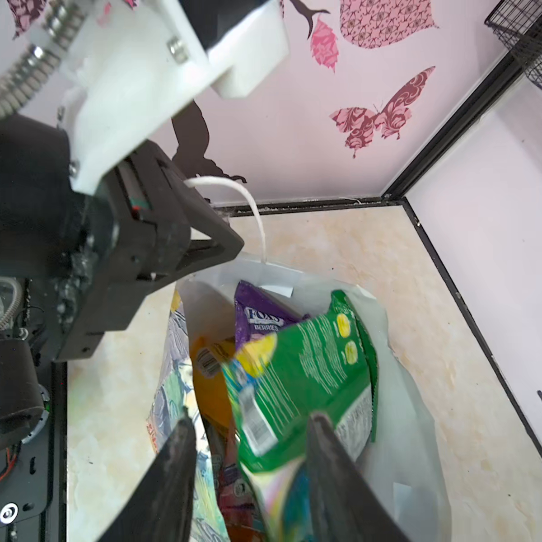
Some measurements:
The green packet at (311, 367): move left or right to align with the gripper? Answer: Left
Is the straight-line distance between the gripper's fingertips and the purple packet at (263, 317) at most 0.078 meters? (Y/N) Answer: N
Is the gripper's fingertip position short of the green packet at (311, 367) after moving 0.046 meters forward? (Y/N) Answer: Y
